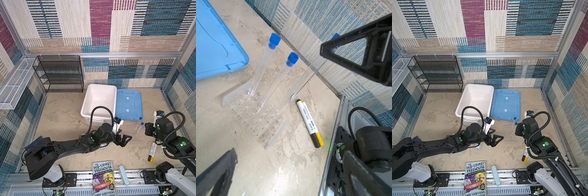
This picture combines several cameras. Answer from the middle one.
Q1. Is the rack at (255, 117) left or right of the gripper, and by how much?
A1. 7.8 centimeters to the left

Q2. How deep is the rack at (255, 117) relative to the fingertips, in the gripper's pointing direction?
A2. 15.5 centimeters

